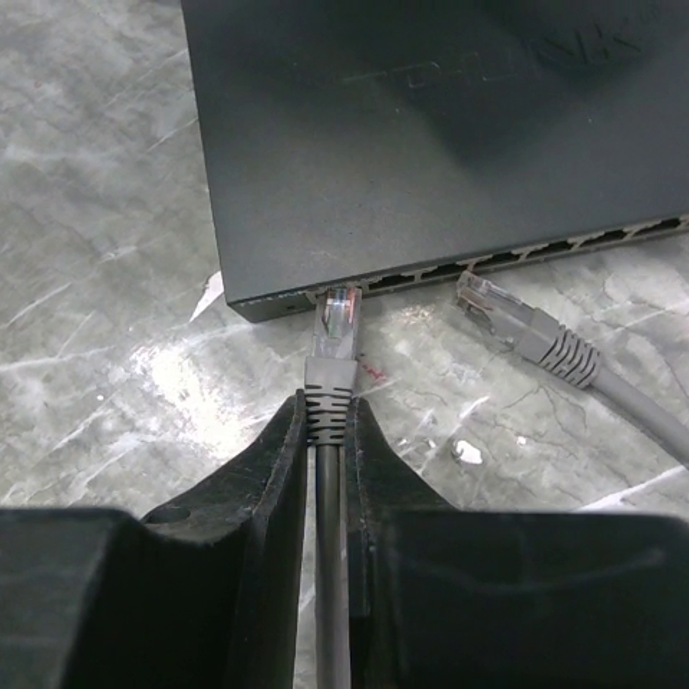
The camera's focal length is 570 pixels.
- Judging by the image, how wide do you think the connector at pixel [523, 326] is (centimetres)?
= 1.3
